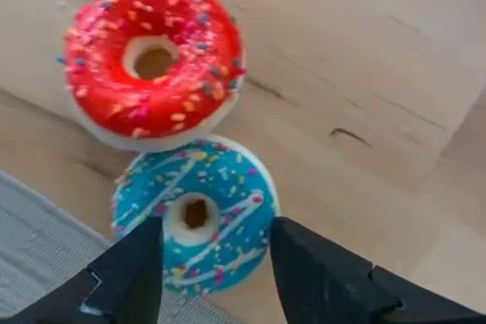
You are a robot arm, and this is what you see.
Prompt: Which way, left or right, should you tell someone standing behind the camera and facing the same way to turn so the red donut at [154, 60] is straight ahead? Format: JSON
Response: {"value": "left"}

Prompt: Suppose the red donut at [154, 60] gets flicked horizontally so it leaves the picture as soon as possible. Does it go left or right? Format: JSON
Response: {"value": "left"}

